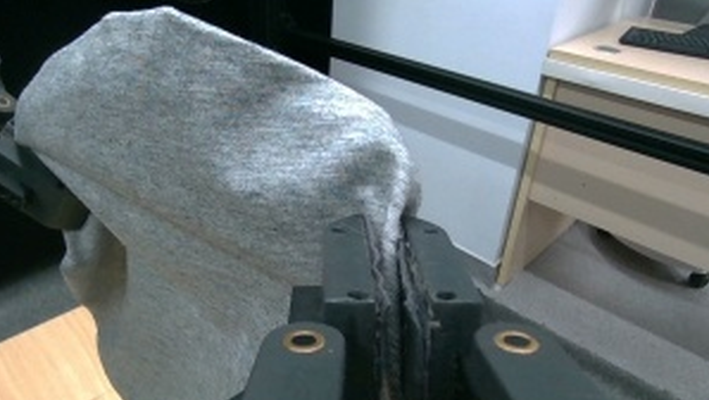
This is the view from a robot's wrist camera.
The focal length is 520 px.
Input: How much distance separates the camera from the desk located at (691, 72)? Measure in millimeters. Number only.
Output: 1138
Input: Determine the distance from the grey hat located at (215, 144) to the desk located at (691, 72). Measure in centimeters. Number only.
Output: 128.3
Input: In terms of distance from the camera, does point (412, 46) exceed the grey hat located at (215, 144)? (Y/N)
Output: Y
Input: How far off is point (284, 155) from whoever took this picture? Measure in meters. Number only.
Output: 0.122
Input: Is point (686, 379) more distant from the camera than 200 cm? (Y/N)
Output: N
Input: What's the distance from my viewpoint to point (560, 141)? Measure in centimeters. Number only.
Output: 135.3
